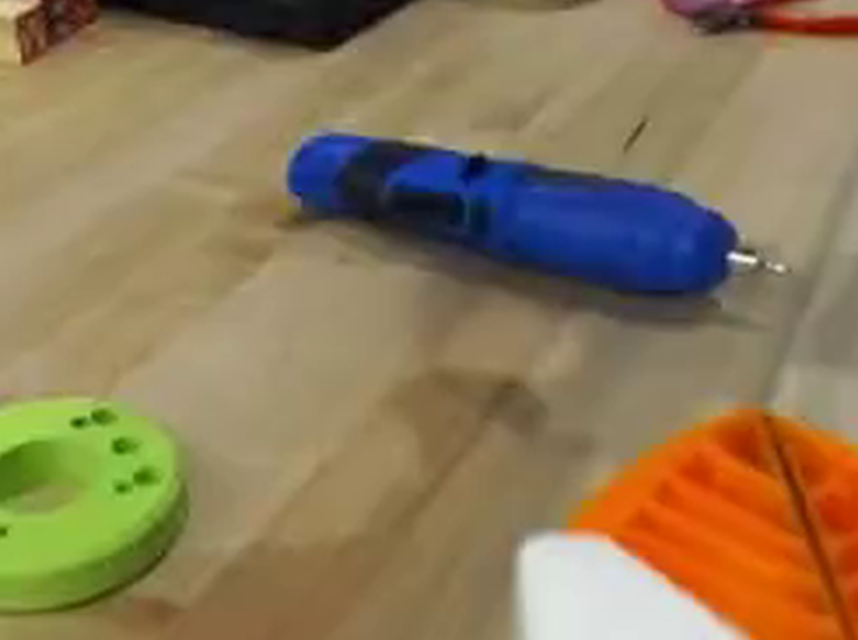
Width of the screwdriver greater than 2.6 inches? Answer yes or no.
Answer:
No
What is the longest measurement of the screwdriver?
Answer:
Approximately 9.0 inches
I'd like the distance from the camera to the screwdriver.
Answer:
Approximately 20.7 inches
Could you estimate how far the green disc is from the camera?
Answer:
Approximately 16.6 inches
